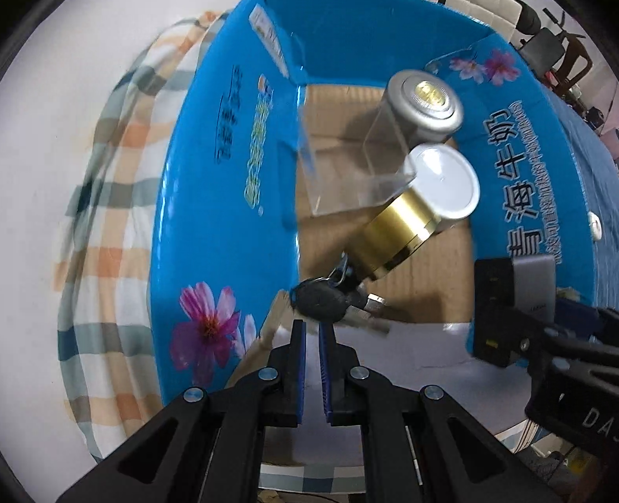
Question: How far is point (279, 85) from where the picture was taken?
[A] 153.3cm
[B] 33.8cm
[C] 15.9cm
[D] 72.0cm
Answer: C

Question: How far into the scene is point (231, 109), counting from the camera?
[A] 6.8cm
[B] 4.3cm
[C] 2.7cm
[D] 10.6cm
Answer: D

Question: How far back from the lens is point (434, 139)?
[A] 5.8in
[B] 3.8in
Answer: A

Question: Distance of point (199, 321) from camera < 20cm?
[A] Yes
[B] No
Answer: A

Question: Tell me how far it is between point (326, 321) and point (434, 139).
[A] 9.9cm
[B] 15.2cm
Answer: B

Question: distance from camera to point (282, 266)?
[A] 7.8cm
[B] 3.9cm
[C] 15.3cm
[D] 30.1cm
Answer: C

